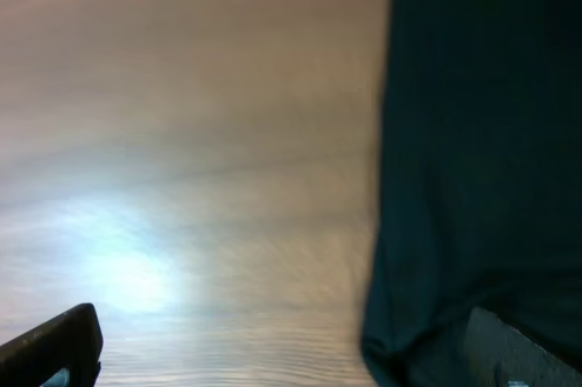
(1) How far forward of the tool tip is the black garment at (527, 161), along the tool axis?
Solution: around 0.154 metres
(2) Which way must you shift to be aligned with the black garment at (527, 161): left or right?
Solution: right
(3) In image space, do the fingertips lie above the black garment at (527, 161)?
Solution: no
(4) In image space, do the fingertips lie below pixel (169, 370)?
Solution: no
